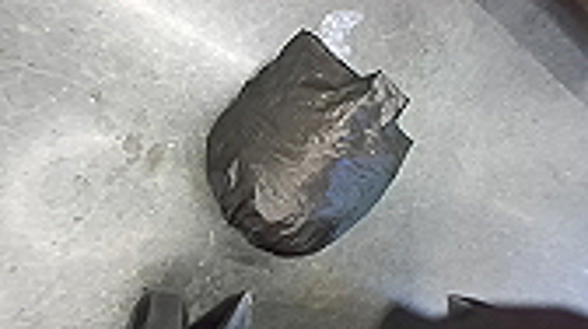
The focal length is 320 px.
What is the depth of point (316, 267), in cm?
68.2
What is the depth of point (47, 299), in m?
0.51
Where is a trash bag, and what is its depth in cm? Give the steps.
Position in the image: (309, 141)
Opposite edges: (231, 223), (379, 75)
Span in pixels = √((379 - 231)² + (223 - 75)²) = 209 px
True span ≈ 30.1 cm
Depth = focal length · true span / span in pixels = 320 · 30.1 / 209 = 46.1 cm
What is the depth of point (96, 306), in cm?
53.3
